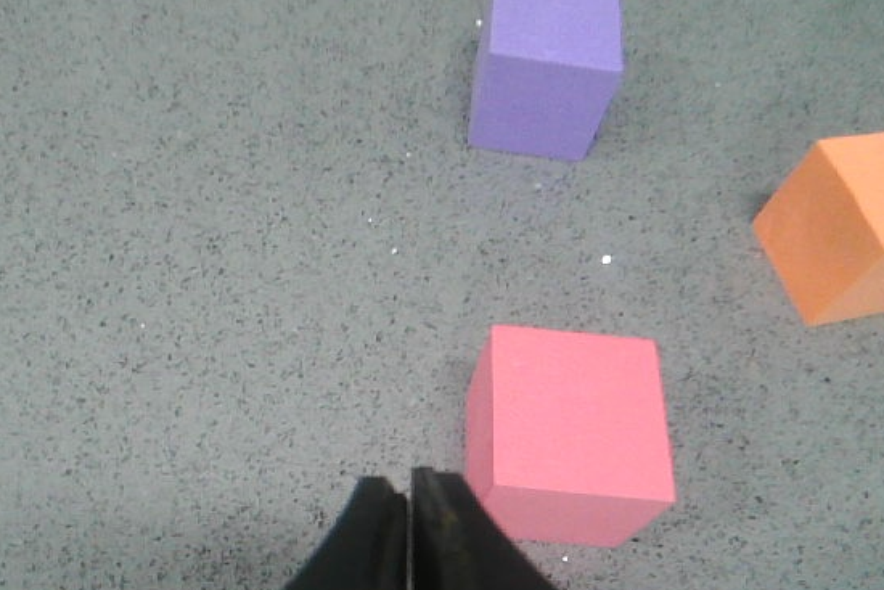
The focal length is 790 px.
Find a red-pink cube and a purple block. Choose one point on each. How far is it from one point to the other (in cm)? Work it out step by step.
Red-pink cube: at (569, 446), depth: about 26.1 cm
Purple block: at (552, 53), depth: about 35.4 cm
Offset in the image plane: about 16.4 cm
Depth offset = 35.4 - 26.1 = 9.3 cm
Distance = sqrt(offset in the image plane^2 + depth offset^2) = sqrt(16.4^2 + 9.3^2) = 18.9 cm
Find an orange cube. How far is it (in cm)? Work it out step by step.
Pixel: (836, 230)
Opposite edges: (837, 139), (837, 320)
Size in the image = 320 - 139 = 181 px
Real size: about 8.2 cm
Depth = focal length * real size / size in the image = 790 * 8.2 / 181 = 35.8 cm
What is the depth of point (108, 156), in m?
0.38
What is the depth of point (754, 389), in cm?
35.0
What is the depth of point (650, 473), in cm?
25.9
